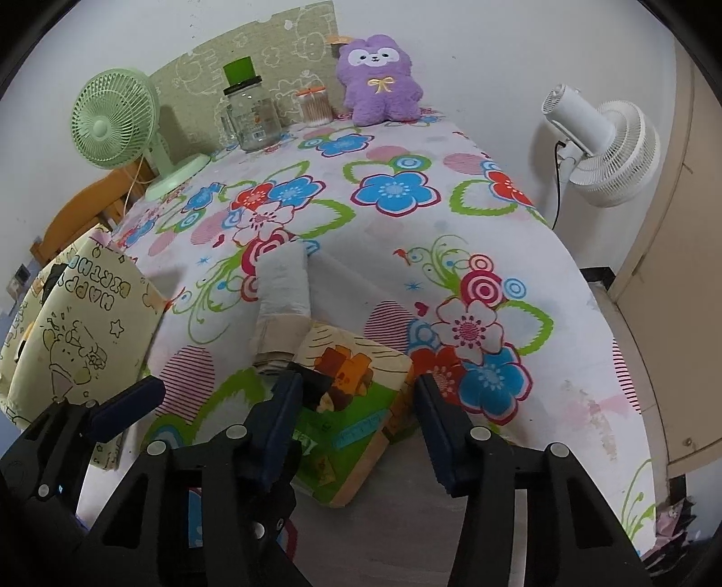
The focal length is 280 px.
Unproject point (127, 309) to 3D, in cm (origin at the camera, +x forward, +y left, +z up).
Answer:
(15.4, 17.3, 0.0)

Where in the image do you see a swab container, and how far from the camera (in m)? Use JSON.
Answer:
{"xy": [315, 109], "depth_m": 0.421}

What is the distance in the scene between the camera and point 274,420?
0.08 m

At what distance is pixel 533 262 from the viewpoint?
16.2 centimetres

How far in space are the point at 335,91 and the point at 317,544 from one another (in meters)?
0.67

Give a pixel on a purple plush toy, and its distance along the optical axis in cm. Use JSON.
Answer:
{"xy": [379, 81], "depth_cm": 34.3}

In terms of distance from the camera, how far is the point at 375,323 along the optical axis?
0.511ft

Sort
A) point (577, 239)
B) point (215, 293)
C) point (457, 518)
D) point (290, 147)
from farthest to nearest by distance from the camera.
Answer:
point (577, 239) → point (290, 147) → point (215, 293) → point (457, 518)

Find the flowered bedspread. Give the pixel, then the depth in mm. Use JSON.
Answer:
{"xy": [451, 235], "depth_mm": 189}

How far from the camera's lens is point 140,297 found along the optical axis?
0.17 metres

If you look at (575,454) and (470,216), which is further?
(470,216)

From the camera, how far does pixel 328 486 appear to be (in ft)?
0.29

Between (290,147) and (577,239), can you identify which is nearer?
(290,147)

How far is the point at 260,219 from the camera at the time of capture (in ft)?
0.82

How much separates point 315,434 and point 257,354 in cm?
5.9

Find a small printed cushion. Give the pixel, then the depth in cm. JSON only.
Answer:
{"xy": [357, 407], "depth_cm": 10.5}

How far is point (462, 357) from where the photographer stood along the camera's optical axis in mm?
133

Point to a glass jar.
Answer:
[251, 118]

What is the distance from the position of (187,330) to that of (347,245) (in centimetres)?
13.8

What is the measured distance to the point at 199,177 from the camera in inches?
16.44

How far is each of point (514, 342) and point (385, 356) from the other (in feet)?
0.24

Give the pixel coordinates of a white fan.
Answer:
(605, 149)

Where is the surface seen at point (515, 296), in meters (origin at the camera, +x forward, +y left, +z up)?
(0.149, -0.094, 0.008)
